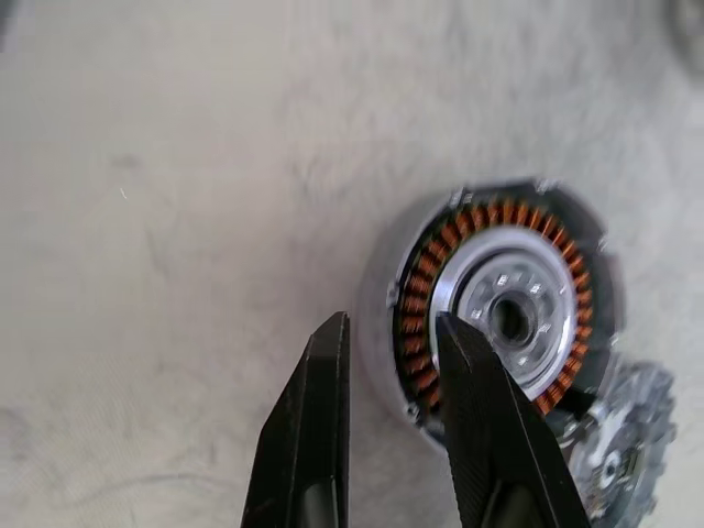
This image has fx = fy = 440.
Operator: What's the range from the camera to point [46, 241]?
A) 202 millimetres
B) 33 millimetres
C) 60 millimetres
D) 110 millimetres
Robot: D)
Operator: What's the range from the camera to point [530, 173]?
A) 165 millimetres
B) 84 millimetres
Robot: A)
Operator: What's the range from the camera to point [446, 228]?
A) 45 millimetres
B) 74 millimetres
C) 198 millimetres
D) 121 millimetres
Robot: D)
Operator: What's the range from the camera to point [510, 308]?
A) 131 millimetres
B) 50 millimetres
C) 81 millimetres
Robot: A)
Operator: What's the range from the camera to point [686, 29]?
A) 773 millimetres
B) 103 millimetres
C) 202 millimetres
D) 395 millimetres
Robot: C)
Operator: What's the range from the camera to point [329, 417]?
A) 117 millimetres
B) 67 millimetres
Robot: B)
